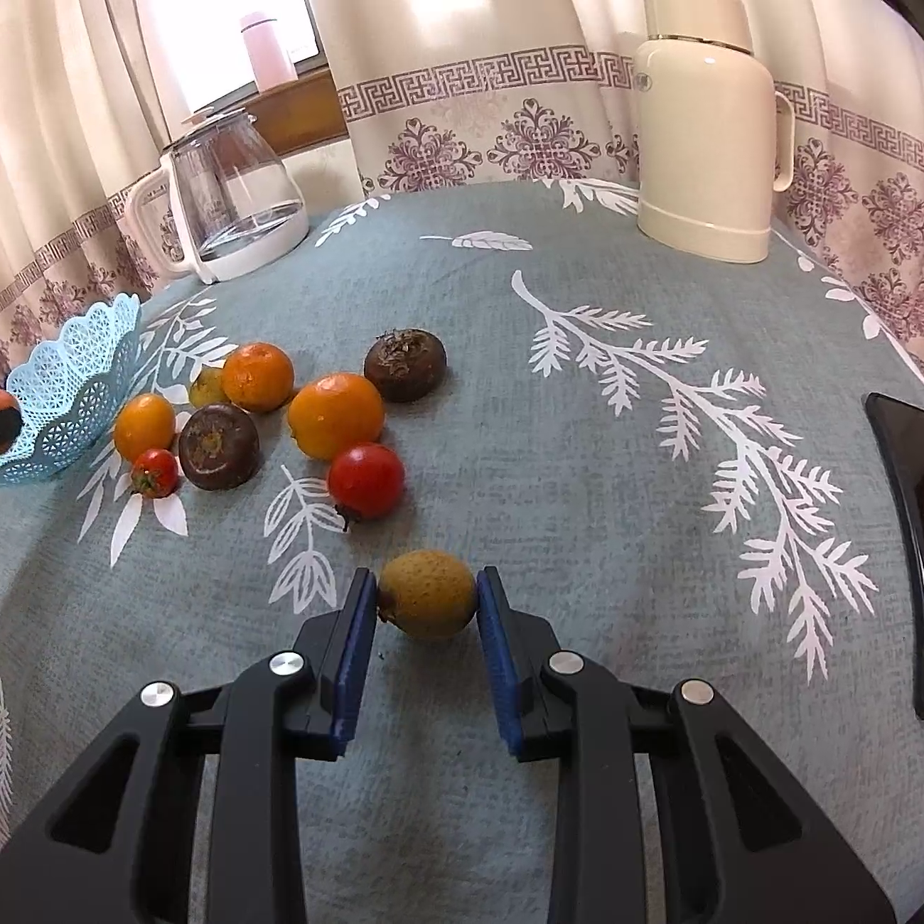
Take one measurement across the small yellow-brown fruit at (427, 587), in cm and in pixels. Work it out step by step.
Physical span ~ 2.5 cm
Edges: (427, 550), (427, 638)
Apparent span = 638 - 550 = 88 px
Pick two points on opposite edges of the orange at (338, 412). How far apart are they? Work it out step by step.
Physical span ~ 4.1 cm
Edges: (292, 432), (380, 395)
Apparent span = sqrt((380 - 292)**2 + (432 - 395)**2) = 95 px
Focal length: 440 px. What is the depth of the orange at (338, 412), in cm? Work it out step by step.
Distance from the camera = focal length * physical span / apparent span = 440 * 4.1 / 95 = 19.0 cm
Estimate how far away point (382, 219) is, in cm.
41.9
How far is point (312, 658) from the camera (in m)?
0.081
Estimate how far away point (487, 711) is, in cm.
11.2
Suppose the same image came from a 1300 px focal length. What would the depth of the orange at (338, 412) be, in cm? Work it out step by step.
Distance from the camera = focal length * physical span / apparent span = 1300 * 4.1 / 95 = 56.1 cm
